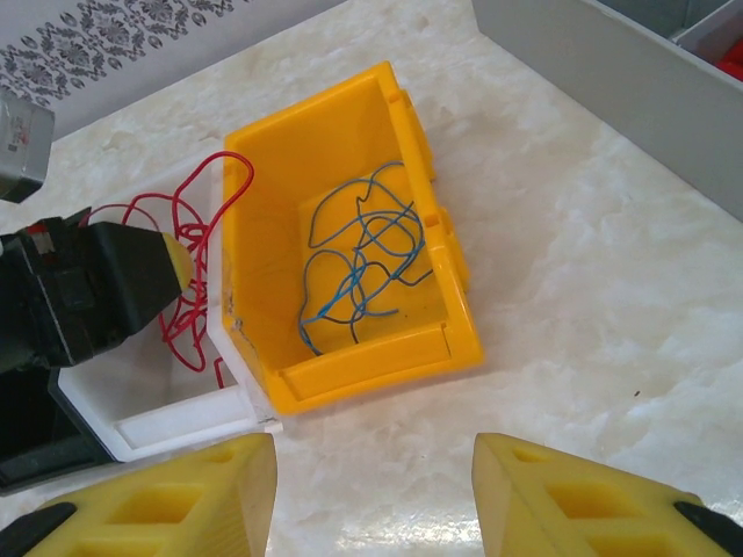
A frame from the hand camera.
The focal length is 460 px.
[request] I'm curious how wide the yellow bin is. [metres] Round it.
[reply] 0.13
